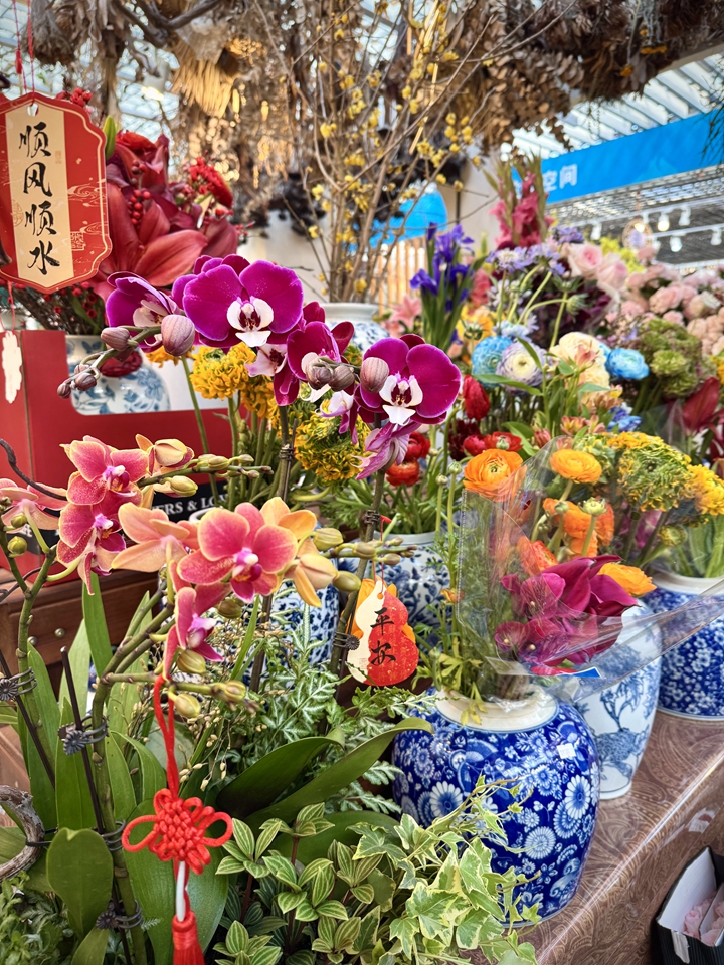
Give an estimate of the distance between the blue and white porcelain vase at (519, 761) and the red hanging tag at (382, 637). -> 0.215 m.
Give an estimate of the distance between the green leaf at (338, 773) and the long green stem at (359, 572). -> 0.174 m.
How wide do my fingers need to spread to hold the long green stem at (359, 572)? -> 0.005 m.
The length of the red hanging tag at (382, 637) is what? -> 0.097 m.
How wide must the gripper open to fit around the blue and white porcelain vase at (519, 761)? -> 0.214 m.
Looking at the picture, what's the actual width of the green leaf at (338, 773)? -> 0.051 m.
